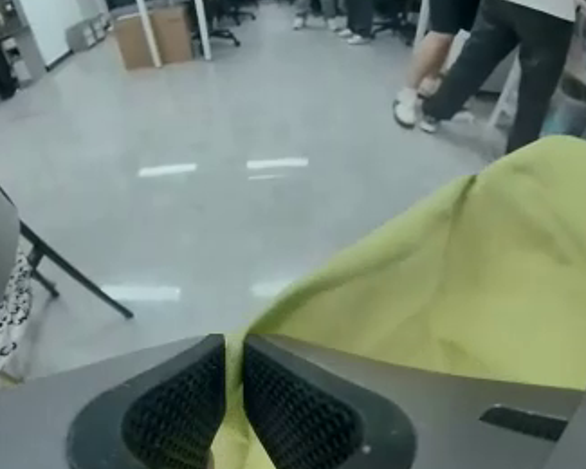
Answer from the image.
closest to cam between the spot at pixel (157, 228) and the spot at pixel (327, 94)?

The spot at pixel (157, 228)

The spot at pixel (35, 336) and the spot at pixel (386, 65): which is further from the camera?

The spot at pixel (386, 65)

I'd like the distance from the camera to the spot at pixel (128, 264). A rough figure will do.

89 cm

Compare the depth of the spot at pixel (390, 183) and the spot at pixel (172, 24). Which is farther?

The spot at pixel (172, 24)

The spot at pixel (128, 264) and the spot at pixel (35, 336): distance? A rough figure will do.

44 cm

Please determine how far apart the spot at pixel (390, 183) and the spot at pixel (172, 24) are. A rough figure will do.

220 cm

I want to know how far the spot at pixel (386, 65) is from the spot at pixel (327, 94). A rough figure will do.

84 cm

